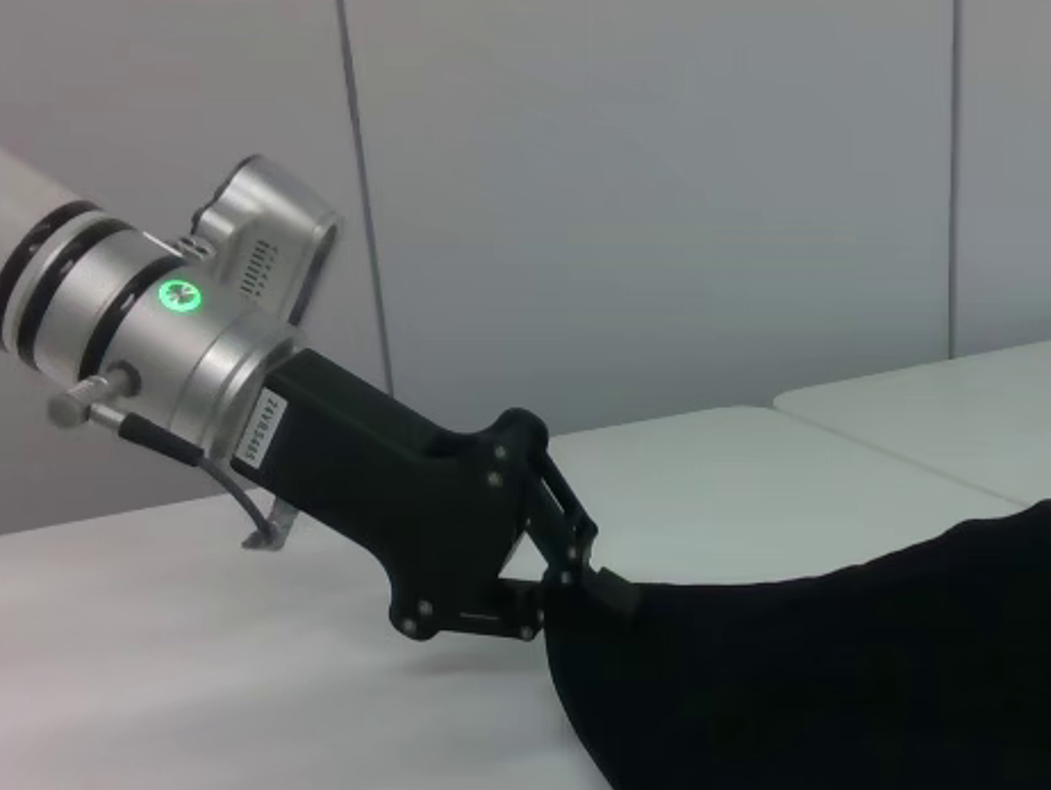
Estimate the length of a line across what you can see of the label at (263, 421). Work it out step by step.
Real size ≈ 2.5 cm
Endpoints: (245, 464), (275, 395)
Size in pixels = √((275 - 245)² + (464 - 395)²) = 75 px
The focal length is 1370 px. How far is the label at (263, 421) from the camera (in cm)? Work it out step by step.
Depth = focal length × real size / size in pixels = 1370 × 2.5 / 75 = 45.7 cm
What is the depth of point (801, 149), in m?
0.916
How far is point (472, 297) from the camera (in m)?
0.868
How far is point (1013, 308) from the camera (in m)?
1.009
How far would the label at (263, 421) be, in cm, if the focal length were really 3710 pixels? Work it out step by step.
Depth = focal length × real size / size in pixels = 3710 × 2.5 / 75 = 123.7 cm
